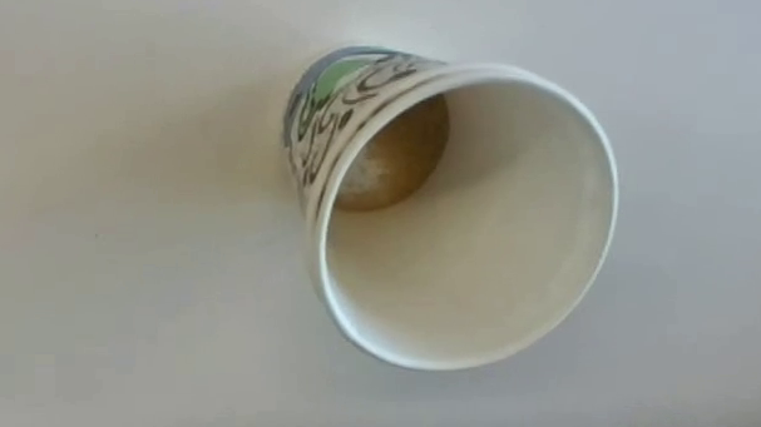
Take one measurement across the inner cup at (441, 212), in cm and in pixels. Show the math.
Real size ≈ 9.2 cm
Endpoints: (418, 370), (464, 64)
Size in the image = √((464 - 418)² + (370 - 64)²) = 309 px
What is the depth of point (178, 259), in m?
0.375
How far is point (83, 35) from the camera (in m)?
0.327
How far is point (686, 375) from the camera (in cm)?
46.2
